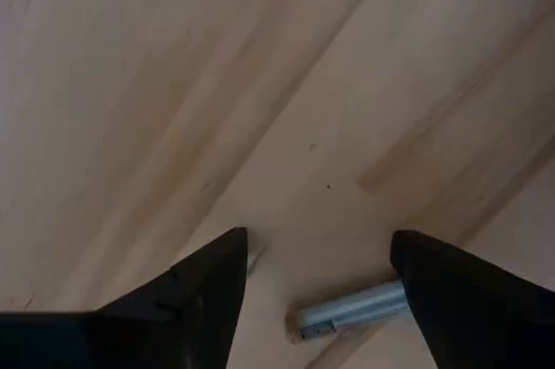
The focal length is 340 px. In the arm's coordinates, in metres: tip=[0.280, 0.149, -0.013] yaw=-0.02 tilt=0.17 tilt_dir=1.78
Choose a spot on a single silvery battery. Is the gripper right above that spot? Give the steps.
Single silvery battery: pixel (350, 310)
Going straight down, the gripper lands at: (321, 242)
Gap right in the image ~ 0.008 m
Gap up in the image ~ -0.017 m
Image right, in the arm's axes = (cos(yaw), sin(yaw)) = (cos(-0.02), sin(-0.02)) = (1.000, -0.020)
Image up, in the arm's axes = (-sin(yaw), cos(yaw)) = (0.020, 1.000)
Move = gap right * image right + gap up * image up = 0.008 * (1.000, -0.020) + (-0.017) * (0.020, 1.000) = (0.008, -0.017) m
New position = tip + move = (0.280, 0.149) + (0.008, -0.017) = (0.288, 0.132) m
Length of the move = sqrt(0.008**2 + (-0.017)**2) = 0.019 m
Lined up (within 0.02 m)? 0.019 < 0.02, so yes
